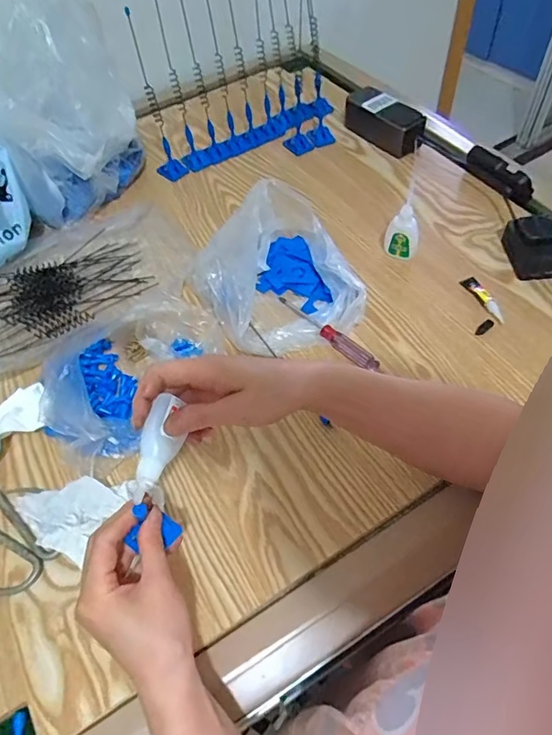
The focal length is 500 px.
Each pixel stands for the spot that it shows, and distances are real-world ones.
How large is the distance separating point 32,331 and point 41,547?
0.909 ft

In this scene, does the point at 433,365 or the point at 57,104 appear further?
the point at 57,104

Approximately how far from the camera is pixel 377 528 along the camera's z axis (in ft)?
1.517

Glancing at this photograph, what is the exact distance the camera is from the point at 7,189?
0.646m

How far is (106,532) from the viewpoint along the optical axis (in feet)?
1.122

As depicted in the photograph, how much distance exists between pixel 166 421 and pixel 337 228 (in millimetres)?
448

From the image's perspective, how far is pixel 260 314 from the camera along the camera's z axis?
0.615 meters

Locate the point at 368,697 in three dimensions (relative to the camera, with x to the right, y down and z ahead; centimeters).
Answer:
(6.1, 21.8, 32.6)

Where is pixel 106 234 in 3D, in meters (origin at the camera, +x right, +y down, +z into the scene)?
(-0.242, -0.190, 0.711)

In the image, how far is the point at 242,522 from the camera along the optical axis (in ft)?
1.540

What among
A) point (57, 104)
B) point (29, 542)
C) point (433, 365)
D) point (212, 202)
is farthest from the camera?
point (212, 202)

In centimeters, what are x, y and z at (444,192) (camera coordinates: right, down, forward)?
(24.6, -25.5, 73.1)

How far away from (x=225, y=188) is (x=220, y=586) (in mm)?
574

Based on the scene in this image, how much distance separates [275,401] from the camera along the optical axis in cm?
36.6

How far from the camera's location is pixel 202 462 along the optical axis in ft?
1.668

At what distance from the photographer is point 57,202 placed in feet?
2.272

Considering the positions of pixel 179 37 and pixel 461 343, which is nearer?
pixel 461 343

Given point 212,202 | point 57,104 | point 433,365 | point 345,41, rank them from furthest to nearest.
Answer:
point 345,41 > point 212,202 > point 57,104 > point 433,365

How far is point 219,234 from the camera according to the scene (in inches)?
22.50

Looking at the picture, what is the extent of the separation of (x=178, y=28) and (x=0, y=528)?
0.657 meters

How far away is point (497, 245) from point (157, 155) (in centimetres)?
55.8

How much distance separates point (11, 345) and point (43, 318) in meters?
0.051

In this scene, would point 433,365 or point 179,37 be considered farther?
point 179,37
